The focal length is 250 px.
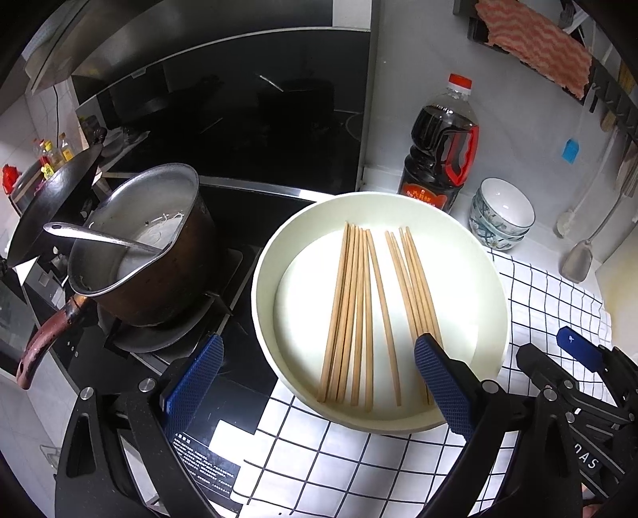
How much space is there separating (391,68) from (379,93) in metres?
0.052

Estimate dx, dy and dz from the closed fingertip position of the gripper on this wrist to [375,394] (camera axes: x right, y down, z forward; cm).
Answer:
(5.8, 9.7, 9.3)

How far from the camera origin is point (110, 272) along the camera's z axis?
0.808 ft

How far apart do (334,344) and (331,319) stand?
0.099 feet

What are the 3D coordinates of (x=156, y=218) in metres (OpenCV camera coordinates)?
(-0.241, -0.070, 0.300)

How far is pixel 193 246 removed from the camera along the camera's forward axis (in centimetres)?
21.3

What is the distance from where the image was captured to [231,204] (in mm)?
428

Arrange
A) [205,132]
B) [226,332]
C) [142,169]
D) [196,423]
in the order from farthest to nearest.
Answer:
[142,169], [205,132], [226,332], [196,423]

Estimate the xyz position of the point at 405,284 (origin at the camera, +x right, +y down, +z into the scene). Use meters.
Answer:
(0.109, 0.023, 0.297)

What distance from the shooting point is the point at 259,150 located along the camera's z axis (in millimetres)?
386

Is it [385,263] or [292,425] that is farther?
[385,263]

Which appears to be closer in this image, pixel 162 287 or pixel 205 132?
pixel 162 287

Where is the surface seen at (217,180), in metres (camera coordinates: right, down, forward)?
(-0.216, -0.181, 0.463)

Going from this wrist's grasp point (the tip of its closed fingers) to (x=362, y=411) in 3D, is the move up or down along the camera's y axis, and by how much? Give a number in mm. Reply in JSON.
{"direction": "down", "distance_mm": 111}

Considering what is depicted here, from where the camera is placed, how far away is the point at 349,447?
0.680ft

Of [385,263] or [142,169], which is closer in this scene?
[385,263]

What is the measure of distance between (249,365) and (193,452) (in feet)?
0.440

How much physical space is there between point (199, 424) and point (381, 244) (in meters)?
0.334

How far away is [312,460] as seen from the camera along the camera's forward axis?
0.648 ft

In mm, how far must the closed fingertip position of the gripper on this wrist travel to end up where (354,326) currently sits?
147

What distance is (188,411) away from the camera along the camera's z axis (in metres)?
0.069

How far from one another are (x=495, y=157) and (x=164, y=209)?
1.812ft

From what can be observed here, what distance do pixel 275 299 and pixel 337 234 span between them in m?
0.129

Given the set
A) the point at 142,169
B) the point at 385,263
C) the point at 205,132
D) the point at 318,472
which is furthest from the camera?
the point at 142,169

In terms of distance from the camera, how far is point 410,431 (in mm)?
154

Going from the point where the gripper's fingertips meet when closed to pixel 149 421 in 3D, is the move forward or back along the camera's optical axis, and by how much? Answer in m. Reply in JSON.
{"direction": "back", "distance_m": 0.083}

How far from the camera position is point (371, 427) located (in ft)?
0.521
